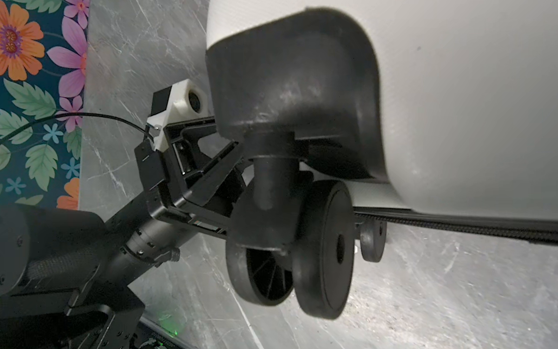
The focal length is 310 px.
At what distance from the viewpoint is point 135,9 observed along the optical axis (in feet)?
1.550

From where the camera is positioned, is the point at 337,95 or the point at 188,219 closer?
the point at 337,95

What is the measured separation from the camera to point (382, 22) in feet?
0.287

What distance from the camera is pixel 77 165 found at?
2.014ft

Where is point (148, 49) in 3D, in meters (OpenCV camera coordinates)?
(-0.184, -0.165, 0.458)

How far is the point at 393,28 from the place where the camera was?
8.6cm

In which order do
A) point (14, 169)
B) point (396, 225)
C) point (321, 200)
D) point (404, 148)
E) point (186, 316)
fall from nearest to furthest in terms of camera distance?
point (404, 148) → point (321, 200) → point (396, 225) → point (186, 316) → point (14, 169)

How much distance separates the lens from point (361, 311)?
0.310m

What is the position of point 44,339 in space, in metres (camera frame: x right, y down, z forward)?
(-0.174, 0.116, 0.224)

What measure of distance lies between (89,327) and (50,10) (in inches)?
20.99

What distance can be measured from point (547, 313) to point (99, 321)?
1.182 ft

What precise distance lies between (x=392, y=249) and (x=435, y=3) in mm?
251

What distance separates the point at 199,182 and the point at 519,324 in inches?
10.96

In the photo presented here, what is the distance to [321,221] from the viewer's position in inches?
4.65

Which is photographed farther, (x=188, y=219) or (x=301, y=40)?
(x=188, y=219)

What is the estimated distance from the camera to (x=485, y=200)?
8.8cm

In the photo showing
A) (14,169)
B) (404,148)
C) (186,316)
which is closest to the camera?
(404,148)

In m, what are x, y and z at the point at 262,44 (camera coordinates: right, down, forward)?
(-0.005, -0.040, 0.108)

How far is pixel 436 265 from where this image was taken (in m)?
0.278

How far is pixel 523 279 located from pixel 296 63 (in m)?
0.267

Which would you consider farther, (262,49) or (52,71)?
(52,71)

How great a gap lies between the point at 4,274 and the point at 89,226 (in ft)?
0.178

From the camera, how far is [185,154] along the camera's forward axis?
24.2 centimetres
